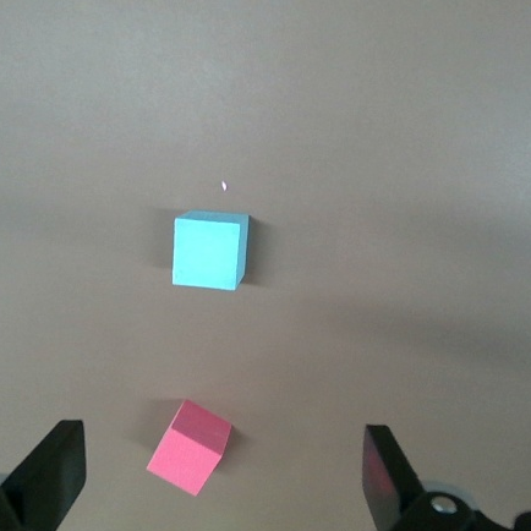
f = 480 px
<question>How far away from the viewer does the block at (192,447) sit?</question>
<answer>484 mm</answer>
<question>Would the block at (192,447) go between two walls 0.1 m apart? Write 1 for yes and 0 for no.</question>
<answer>1</answer>
